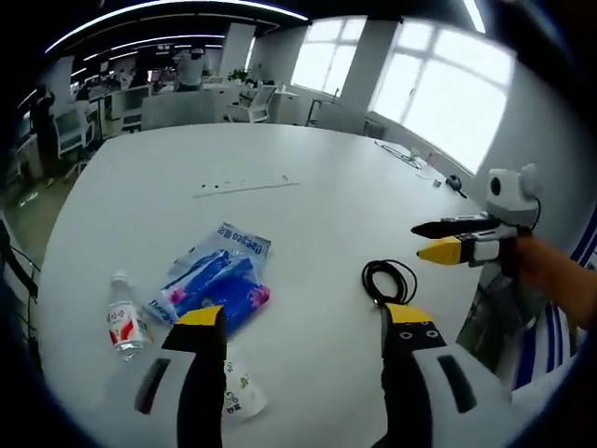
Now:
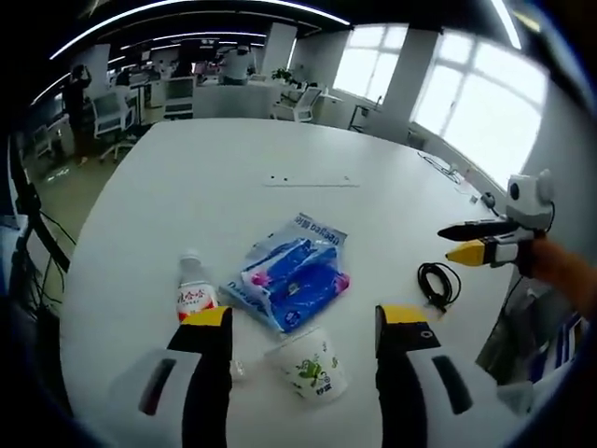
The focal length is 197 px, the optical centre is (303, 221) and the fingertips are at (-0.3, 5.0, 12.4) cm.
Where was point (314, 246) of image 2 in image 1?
[231, 258]
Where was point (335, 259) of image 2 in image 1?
[252, 271]
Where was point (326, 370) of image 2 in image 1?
[233, 390]
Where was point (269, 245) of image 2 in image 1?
[190, 259]
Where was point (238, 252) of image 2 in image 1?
[162, 269]
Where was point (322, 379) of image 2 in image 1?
[229, 399]
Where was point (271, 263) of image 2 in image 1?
[189, 279]
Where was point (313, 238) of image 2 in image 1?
[232, 249]
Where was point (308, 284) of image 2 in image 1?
[223, 299]
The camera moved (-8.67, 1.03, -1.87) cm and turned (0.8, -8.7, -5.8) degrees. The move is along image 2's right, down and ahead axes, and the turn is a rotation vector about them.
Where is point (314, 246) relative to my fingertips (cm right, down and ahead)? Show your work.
Same point in image 1: (231, 258)
Lens distortion: too large to triangulate
Depth by eye ≈ 30.4 cm
Right of the camera = (x − centre x) × depth / focal length = (314 − 303) × 30.4 / 197 = 1.7 cm
Down from the camera = (y − centre y) × depth / focal length = (246 − 221) × 30.4 / 197 = 3.9 cm
From the fingertips = (right, down, depth) − fingertips = (1.7, 3.9, 30.4) − (-0.3, 5.0, 12.4) = (2.0, -1.1, 18.0) cm
Between the fingers? no
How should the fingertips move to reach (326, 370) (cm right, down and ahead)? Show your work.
Same point in image 1: (233, 390)
Lens distortion: too large to triangulate
Depth by eye ≈ 15.3 cm
Right of the camera ≈ 2.3 cm
Down from the camera ≈ 14.6 cm
From the fingertips = (right, down, depth) − fingertips = (2.3, 14.6, 15.3) − (-0.3, 5.0, 12.4) = (2.6, 9.6, 2.9) cm
Between the fingers? no
